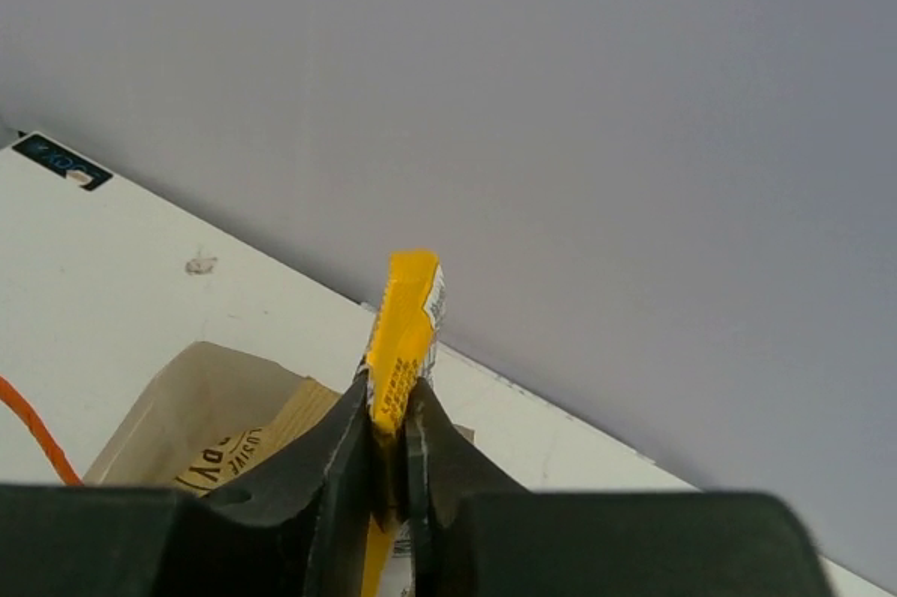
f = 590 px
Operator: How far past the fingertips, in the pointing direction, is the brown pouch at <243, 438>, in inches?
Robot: About 1.0 inches.
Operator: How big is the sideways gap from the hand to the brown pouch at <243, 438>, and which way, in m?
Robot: 0.059 metres to the left.
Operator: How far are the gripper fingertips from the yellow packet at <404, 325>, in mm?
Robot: About 27 millimetres.
